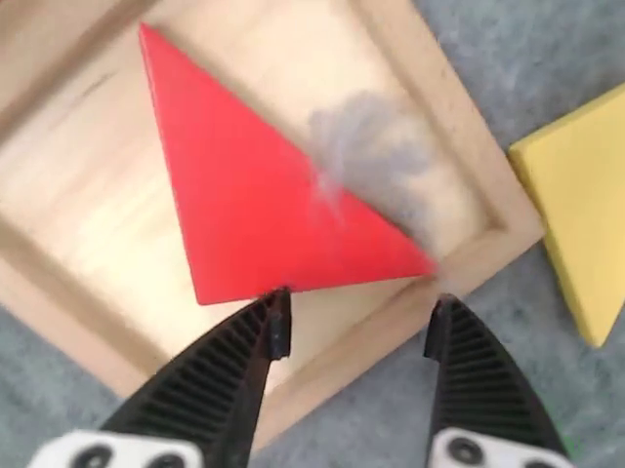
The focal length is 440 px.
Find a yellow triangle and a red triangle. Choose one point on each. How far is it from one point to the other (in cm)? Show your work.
Yellow triangle: pixel (577, 214), depth ~ 12.6 cm
Red triangle: pixel (265, 205), depth ~ 12.0 cm
Difference across the image ~ 8.9 cm
Depth difference = 12.6 - 12.0 = 0.6 cm
Distance = sqrt(difference across the image**2 + depth difference**2) = sqrt(8.9**2 + 0.6**2) = 8.9 cm
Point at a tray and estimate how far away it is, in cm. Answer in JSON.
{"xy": [454, 117], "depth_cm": 11.8}
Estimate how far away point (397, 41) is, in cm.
11.5
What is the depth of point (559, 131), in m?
0.119
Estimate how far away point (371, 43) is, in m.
0.116
